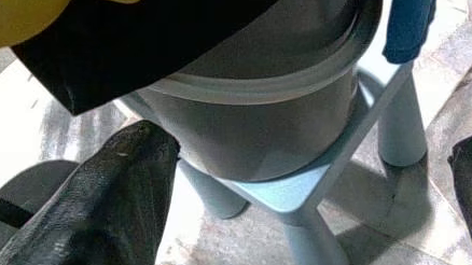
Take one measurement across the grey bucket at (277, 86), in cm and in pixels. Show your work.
Real span: about 24.0 cm
Opposite edges: (182, 155), (380, 12)
Span in the image = sqrt((380 - 182)^2 + (155 - 12)^2) = 244 px
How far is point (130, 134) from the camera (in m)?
0.089
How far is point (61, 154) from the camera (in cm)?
97.4
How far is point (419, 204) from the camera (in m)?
0.735
